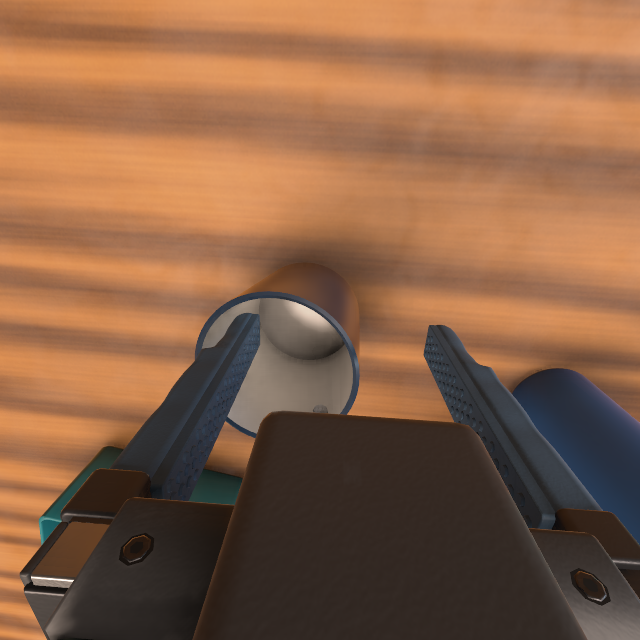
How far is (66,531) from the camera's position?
2.45 inches

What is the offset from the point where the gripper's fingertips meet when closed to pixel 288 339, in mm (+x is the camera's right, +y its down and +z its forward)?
(-34, 7, 86)

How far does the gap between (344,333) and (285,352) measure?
114 mm

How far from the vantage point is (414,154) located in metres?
0.209

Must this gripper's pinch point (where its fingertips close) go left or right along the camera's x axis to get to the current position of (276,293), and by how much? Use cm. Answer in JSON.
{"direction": "left", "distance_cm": 3.0}

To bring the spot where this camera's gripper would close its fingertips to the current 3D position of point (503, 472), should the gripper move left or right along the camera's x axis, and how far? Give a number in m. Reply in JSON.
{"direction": "right", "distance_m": 0.036}

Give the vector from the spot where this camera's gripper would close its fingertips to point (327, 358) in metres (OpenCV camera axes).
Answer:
(-0.006, 0.021, 0.083)

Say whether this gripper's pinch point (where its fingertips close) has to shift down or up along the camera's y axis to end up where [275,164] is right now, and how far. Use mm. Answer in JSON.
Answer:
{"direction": "up", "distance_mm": 106}

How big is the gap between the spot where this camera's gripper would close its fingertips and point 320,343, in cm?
8.5

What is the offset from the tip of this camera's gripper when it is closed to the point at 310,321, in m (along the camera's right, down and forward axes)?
(-0.018, -0.006, 0.079)

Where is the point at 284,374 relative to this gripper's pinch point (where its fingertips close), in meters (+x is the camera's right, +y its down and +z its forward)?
(-0.035, 0.030, 0.065)

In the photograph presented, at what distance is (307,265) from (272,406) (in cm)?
9.1

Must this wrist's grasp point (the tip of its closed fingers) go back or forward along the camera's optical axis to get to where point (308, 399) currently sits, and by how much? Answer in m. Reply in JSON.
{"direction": "forward", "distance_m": 0.037}

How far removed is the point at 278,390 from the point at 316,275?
7.6 centimetres

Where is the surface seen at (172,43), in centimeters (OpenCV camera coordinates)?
(-8.4, -15.8, 19.6)

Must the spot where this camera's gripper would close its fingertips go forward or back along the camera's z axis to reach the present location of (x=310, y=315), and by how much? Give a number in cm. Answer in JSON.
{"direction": "forward", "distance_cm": 7.8}

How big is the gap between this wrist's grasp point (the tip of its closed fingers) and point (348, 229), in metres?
0.092

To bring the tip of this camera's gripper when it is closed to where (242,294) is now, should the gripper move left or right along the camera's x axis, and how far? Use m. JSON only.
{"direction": "left", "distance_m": 0.046}

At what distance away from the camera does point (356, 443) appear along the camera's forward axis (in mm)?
44

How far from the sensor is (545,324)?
0.246 m
